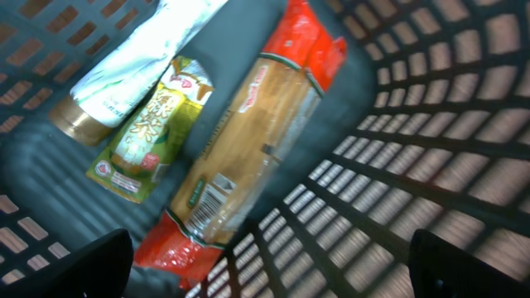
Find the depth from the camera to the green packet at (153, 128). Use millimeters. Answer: approx. 232 millimeters
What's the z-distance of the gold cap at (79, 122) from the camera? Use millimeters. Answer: approx. 226 millimeters
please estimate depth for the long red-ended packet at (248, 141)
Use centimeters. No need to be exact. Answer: approx. 25 centimeters
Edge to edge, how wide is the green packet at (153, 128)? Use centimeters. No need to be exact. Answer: approx. 5 centimeters
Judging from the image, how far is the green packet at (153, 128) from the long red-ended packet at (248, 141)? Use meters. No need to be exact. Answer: approx. 0.08 meters
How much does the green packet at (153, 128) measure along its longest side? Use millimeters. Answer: approx. 136 millimeters
